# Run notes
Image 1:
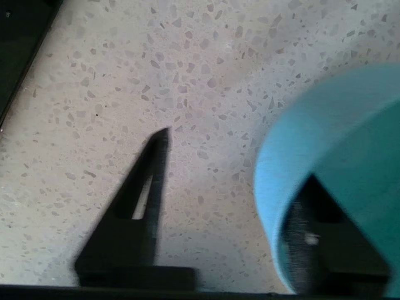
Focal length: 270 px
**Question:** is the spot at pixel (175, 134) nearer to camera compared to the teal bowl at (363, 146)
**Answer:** Yes.

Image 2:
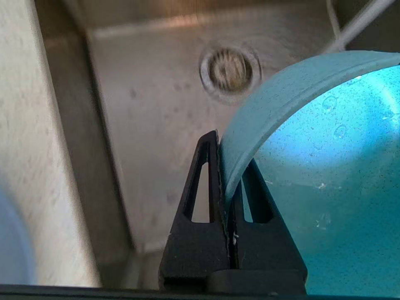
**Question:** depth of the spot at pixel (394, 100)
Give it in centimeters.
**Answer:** ~13.1 cm.

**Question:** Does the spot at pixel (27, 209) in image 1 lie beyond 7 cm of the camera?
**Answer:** Yes.

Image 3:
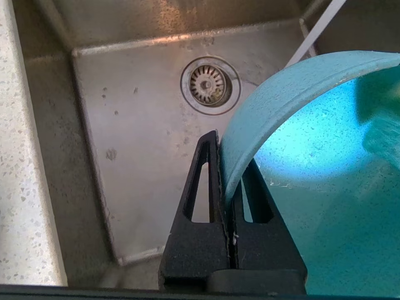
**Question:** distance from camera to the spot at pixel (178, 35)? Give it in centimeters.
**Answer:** ~45.7 cm.

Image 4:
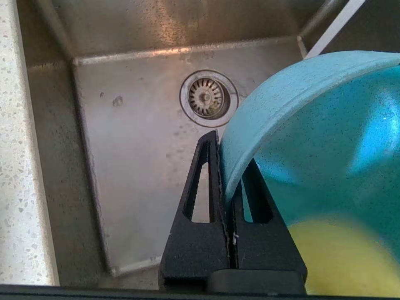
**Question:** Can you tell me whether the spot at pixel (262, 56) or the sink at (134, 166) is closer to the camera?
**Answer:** The sink at (134, 166).

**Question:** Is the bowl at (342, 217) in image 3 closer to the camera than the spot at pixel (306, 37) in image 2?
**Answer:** Yes.

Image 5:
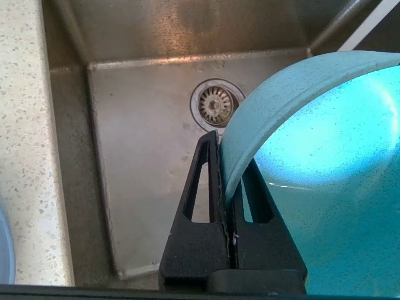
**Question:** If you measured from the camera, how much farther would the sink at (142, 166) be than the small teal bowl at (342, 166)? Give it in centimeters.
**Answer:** ~30.5 cm.

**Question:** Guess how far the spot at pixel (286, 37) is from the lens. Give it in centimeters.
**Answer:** ~49.4 cm.

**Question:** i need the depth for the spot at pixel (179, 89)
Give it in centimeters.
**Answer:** ~48.5 cm.

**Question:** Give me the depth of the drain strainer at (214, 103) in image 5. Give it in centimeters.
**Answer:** ~50.1 cm.

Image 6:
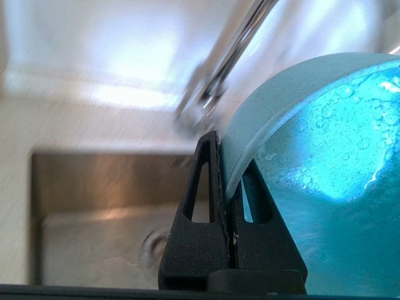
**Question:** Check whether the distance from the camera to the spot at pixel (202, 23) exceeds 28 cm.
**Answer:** Yes.

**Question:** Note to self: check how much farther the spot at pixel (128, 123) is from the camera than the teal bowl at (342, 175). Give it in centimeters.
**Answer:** ~31.4 cm.

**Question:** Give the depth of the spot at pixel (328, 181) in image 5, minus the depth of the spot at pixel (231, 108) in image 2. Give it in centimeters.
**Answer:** -32.6 cm.

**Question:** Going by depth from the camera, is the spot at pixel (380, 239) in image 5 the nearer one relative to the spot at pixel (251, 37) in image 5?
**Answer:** Yes.

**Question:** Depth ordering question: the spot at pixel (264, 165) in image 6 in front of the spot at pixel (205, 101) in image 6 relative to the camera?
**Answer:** Yes.

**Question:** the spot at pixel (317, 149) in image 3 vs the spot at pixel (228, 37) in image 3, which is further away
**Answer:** The spot at pixel (228, 37) in image 3.

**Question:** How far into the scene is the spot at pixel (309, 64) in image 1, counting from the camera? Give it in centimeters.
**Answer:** ~13.0 cm.

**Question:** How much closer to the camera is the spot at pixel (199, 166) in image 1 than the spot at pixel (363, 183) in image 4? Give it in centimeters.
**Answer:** 2.7 cm.

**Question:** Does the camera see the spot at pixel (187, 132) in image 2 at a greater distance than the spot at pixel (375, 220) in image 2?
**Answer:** Yes.

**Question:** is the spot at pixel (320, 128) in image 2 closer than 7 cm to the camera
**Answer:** No.

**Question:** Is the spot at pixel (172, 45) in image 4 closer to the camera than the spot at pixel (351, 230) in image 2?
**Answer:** No.

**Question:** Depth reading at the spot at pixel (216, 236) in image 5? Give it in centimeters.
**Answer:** ~7.9 cm.

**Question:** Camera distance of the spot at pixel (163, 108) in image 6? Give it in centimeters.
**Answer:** ~48.3 cm.

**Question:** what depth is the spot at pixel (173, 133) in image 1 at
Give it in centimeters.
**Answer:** ~13.4 cm.

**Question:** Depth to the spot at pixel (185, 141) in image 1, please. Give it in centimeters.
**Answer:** ~13.6 cm.

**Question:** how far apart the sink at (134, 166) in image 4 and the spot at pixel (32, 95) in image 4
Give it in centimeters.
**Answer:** ~21.6 cm.

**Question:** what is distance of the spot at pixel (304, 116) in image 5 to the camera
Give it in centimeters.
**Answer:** ~13.9 cm.

